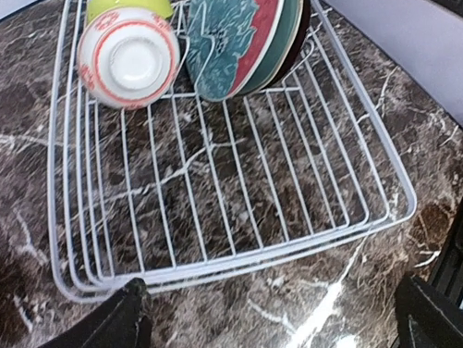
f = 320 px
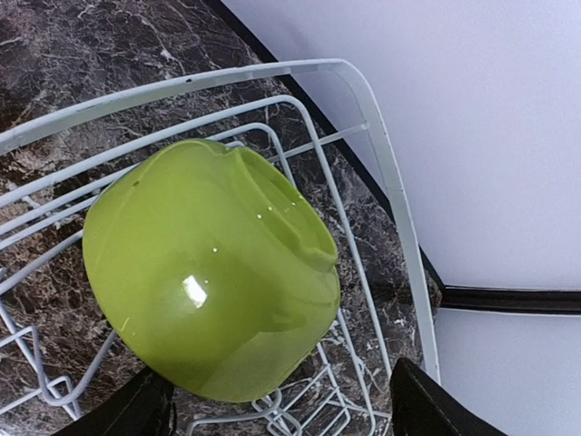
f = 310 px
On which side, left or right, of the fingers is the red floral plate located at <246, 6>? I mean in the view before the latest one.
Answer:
left
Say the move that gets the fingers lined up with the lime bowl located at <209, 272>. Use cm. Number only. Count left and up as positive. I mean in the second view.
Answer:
[+2.1, +3.7]
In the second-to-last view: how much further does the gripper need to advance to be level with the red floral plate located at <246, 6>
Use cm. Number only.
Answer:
28.2
